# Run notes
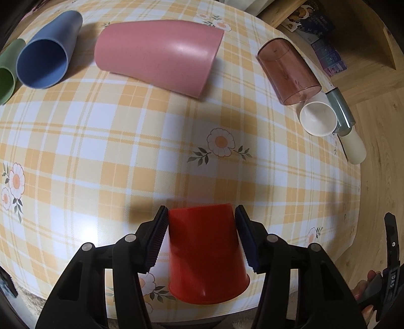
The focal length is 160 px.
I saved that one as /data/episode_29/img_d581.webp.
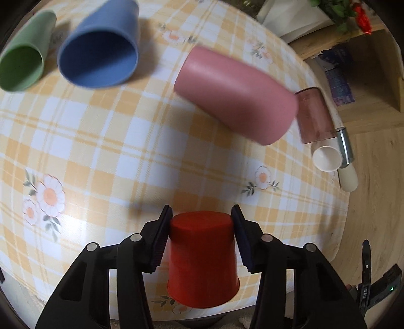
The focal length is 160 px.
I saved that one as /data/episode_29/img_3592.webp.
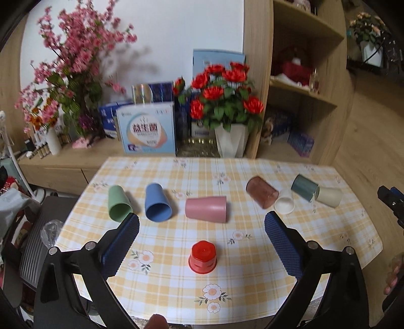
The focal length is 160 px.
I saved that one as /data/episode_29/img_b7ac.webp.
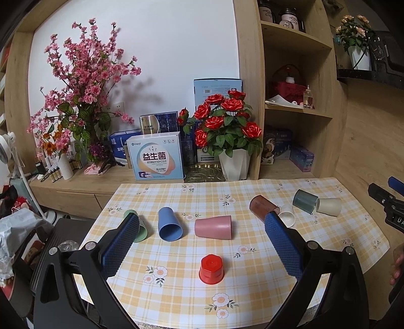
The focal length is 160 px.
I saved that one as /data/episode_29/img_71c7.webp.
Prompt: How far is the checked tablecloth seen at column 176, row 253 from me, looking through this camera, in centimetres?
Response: 39.1

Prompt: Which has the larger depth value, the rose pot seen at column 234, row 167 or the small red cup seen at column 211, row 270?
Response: rose pot

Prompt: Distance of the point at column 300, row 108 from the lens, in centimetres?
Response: 52.9

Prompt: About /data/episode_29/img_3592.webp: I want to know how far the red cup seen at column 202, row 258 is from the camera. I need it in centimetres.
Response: 8.1

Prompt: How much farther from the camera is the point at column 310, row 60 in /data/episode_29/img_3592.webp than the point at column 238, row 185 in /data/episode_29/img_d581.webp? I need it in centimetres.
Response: 24.4

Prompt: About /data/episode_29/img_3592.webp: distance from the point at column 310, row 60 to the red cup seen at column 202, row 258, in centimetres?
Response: 74.4

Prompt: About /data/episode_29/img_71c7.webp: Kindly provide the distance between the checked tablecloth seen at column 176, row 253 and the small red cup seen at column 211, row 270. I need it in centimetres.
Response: 14.4

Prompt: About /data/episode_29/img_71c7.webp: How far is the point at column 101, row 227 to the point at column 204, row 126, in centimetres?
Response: 56.3

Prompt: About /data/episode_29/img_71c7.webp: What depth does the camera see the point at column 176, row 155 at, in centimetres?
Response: 74.8

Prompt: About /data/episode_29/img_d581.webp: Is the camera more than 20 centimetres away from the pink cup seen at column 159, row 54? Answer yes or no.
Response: No.

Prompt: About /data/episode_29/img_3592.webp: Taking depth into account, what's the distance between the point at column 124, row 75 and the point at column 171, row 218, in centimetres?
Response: 12.7

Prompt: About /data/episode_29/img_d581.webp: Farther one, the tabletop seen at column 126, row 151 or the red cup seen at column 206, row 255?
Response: tabletop

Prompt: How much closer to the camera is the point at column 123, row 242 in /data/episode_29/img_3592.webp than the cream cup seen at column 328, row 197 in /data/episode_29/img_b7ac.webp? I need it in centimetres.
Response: 34.5

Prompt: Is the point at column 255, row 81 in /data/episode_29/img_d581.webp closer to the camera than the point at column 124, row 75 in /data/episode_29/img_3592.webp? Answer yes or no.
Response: No.

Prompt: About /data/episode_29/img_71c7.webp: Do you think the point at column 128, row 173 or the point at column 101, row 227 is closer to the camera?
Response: point at column 101, row 227

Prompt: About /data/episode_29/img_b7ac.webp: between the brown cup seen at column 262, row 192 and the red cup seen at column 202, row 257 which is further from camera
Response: brown cup

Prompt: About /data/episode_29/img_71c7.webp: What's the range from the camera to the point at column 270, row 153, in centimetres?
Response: 86.1

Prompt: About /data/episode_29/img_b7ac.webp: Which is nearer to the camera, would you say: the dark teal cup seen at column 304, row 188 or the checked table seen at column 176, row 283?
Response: checked table

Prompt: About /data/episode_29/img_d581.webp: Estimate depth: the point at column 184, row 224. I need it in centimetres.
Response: 9.3

